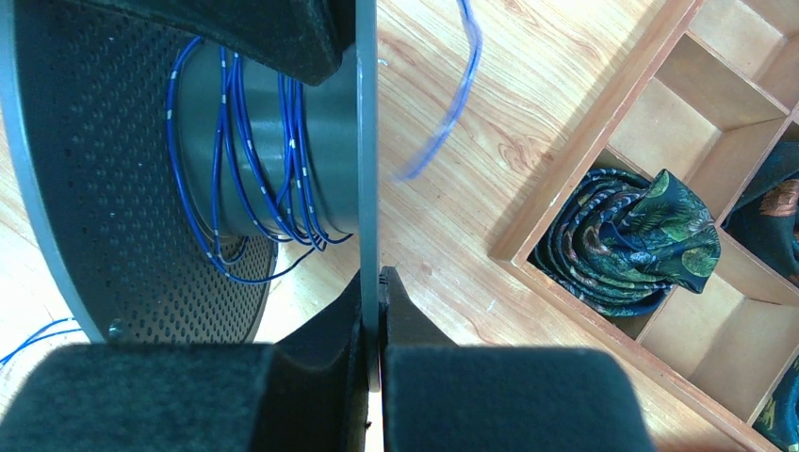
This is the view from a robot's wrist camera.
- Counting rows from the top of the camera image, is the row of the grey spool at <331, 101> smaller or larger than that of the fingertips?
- smaller
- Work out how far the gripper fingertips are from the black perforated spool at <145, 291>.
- 7.4 centimeters
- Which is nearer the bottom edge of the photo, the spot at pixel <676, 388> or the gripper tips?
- the spot at pixel <676, 388>
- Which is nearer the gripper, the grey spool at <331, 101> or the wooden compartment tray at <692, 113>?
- the grey spool
